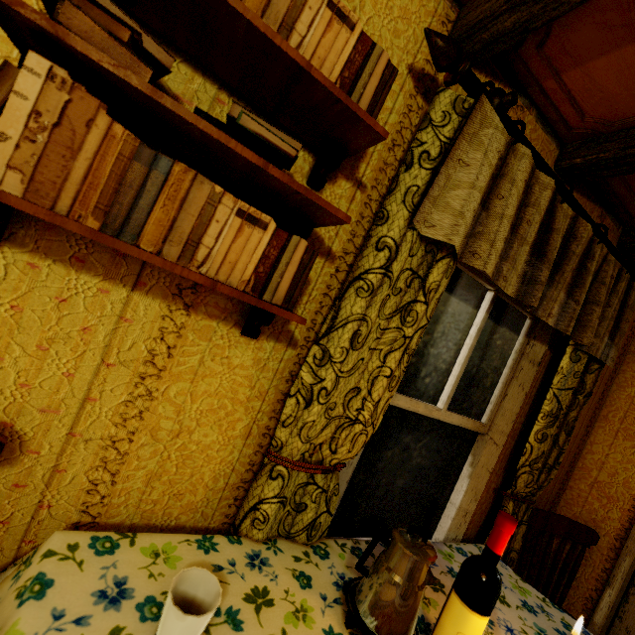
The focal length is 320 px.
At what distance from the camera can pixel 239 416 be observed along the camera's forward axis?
113 cm

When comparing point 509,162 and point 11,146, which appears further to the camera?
point 509,162

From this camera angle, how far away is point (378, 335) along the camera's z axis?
1149mm

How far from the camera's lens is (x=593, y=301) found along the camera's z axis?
5.23 feet

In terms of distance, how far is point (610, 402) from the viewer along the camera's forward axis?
2332 millimetres

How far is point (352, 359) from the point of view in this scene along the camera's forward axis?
43.0 inches

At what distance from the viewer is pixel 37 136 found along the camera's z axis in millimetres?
592

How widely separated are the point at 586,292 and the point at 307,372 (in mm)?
1526

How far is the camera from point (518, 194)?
1.20 m

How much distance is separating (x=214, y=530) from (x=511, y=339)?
5.77 ft

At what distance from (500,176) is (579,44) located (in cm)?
54

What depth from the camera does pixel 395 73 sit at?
34.4 inches

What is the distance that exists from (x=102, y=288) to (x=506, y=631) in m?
1.80

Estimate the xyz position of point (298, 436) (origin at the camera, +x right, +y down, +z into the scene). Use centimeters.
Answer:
(-7, 40, 108)

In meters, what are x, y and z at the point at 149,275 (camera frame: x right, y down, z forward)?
(-0.49, -0.12, 0.92)

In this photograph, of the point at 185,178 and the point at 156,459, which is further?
the point at 156,459

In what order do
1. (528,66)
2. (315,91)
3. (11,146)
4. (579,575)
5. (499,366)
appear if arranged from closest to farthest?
(11,146) < (315,91) < (528,66) < (499,366) < (579,575)

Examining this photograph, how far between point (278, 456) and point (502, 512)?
2.29 ft

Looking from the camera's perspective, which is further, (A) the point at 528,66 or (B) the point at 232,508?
(A) the point at 528,66

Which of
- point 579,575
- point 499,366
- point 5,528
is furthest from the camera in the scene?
point 579,575

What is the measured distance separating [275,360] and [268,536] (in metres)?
0.60

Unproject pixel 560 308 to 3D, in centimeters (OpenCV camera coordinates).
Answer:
(115, -4, 150)

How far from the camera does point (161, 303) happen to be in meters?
0.95
